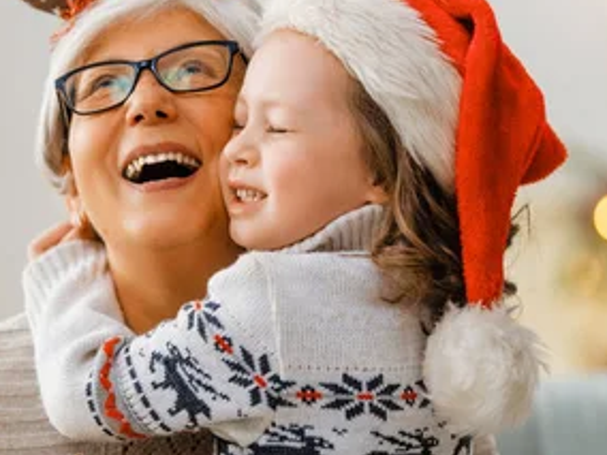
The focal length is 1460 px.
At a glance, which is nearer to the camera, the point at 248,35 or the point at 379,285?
the point at 379,285

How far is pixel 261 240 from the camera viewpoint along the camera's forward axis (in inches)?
57.4

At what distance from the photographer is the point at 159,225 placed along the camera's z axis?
5.14 ft

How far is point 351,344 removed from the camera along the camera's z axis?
1331mm

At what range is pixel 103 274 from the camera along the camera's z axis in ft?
5.38

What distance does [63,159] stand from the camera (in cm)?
174

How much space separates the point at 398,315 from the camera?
53.9 inches

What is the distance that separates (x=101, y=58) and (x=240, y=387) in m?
0.51

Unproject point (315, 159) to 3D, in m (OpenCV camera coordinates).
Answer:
(0.01, -0.07, 1.42)

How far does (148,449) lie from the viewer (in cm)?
157

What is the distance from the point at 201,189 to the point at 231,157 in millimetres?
97

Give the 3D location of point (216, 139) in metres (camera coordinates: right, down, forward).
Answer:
(-0.10, -0.10, 1.60)

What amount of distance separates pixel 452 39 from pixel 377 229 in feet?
0.68

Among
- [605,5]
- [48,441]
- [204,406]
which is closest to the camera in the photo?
[204,406]

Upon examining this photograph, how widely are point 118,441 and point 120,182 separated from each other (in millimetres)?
298

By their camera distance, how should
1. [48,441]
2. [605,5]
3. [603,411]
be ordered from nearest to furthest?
[48,441] → [603,411] → [605,5]

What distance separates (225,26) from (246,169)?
0.23 meters

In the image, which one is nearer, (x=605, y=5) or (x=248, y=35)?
(x=248, y=35)

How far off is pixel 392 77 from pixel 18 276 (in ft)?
10.9

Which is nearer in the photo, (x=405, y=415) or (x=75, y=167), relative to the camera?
(x=405, y=415)

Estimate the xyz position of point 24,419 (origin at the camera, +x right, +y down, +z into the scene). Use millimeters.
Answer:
(-309, 213, 1591)

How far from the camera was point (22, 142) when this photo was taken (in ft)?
15.3

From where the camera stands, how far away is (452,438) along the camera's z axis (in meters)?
1.41
